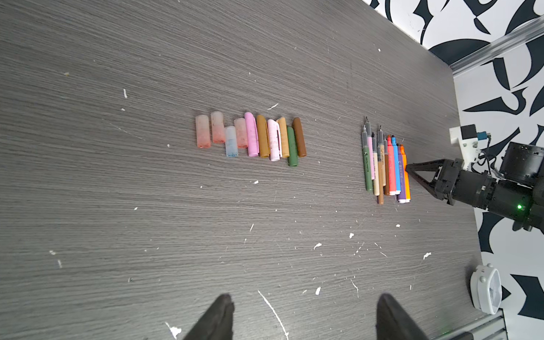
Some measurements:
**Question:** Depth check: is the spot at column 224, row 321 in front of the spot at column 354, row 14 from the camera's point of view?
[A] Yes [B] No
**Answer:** [A]

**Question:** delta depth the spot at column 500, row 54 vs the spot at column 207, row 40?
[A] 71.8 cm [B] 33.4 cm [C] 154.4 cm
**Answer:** [B]

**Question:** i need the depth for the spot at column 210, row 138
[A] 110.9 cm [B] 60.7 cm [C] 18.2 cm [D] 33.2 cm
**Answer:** [D]

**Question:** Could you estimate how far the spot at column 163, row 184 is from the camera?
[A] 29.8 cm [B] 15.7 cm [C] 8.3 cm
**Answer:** [A]

